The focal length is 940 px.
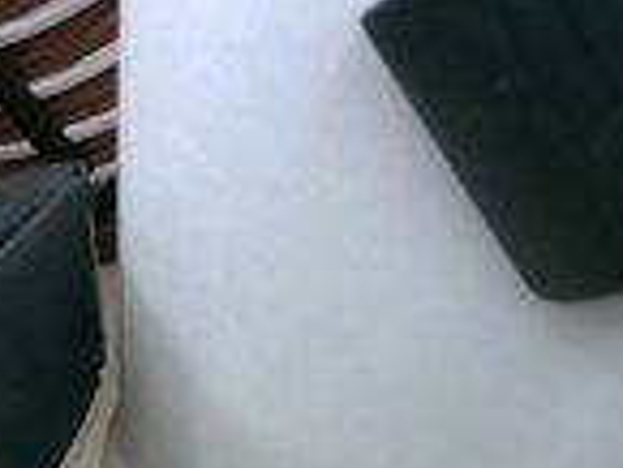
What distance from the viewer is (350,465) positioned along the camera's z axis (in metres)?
0.08

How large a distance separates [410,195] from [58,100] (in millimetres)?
135

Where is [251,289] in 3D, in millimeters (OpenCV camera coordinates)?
(-5, 5, 81)

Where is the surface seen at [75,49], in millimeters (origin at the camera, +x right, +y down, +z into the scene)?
(-45, -36, 185)

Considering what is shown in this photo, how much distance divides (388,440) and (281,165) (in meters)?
0.02

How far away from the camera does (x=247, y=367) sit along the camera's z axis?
8.3 centimetres

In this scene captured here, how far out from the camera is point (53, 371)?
86mm

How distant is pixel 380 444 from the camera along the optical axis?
7.9 cm

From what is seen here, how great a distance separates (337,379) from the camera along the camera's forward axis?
0.08 m

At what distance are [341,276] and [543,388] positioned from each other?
0.02 meters

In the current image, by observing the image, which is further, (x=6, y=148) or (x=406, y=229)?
(x=6, y=148)

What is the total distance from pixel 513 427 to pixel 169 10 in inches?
1.78

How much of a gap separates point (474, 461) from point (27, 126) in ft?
0.45

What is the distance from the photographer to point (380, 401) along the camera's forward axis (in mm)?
78

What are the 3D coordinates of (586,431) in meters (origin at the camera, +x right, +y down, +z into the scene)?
(0.022, 0.016, 0.075)

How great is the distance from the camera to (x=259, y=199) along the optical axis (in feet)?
0.26

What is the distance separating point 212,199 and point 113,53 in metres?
0.12

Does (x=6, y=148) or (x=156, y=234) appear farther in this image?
(x=6, y=148)

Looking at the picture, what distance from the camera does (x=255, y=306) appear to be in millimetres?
81

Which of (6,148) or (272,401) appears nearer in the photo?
(272,401)

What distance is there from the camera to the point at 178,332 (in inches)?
3.42
